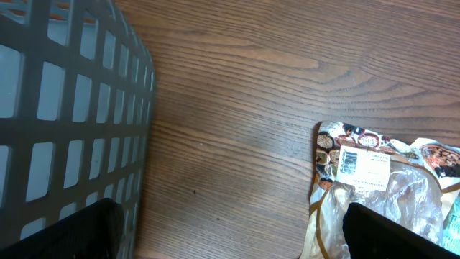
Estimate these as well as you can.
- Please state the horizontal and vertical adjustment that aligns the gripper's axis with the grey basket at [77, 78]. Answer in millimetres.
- 83 mm left / 42 mm up
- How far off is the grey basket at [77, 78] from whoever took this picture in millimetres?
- 126 mm
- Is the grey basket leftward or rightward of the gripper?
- left
